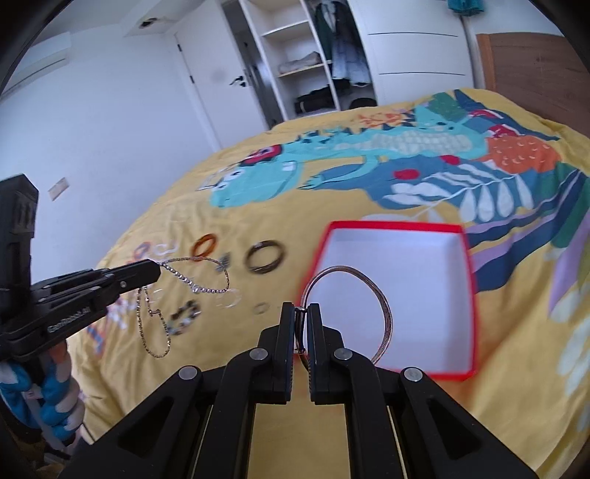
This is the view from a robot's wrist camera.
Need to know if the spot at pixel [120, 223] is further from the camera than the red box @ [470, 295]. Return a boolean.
True
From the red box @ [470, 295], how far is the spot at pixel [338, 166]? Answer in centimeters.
About 45.9 centimeters
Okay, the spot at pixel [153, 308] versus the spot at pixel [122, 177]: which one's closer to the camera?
The spot at pixel [153, 308]
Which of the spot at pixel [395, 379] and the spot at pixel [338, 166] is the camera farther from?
The spot at pixel [338, 166]
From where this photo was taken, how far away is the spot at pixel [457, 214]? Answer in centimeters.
About 31.6 centimeters
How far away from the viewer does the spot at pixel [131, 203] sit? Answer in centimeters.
About 146.9 centimeters
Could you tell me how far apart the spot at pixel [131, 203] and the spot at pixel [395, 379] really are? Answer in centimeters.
About 204.5 centimeters
